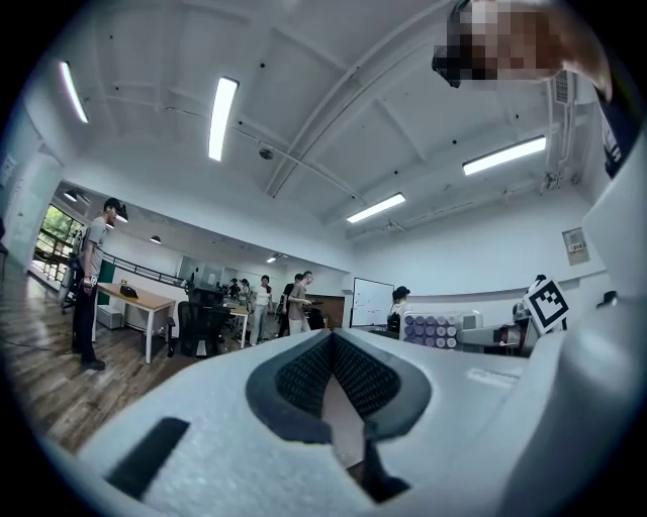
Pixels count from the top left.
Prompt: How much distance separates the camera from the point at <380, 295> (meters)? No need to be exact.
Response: Depth: 3.05 m.

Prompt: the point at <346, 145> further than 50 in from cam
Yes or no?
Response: Yes

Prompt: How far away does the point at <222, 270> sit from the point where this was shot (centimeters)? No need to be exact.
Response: 447 cm, roughly.

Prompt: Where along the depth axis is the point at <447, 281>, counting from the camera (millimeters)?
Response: Somewhere near 2470 mm.

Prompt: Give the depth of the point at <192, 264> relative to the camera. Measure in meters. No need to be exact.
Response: 4.13 m, roughly.

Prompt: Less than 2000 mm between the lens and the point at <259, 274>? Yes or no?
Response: No

